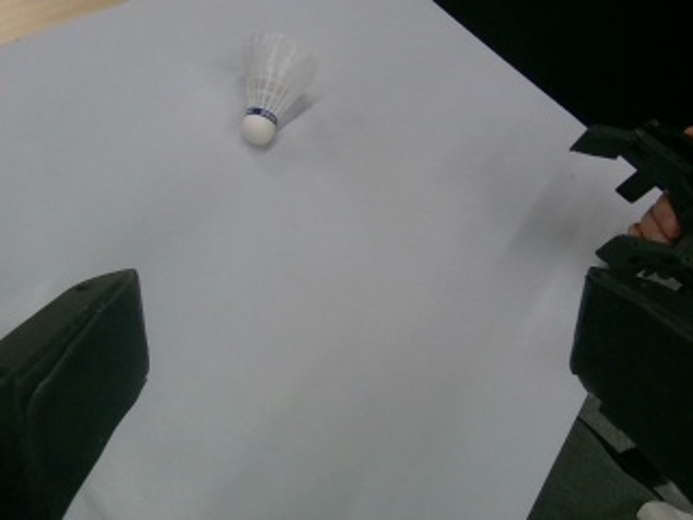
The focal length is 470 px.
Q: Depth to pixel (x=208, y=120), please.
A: 36.6 centimetres
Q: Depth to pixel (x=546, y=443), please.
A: 34.4 centimetres
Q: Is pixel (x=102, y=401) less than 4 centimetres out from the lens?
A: No
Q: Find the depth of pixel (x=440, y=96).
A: 47.3 centimetres
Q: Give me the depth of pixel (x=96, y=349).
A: 7.2 centimetres
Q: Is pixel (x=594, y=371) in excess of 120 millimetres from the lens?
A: No
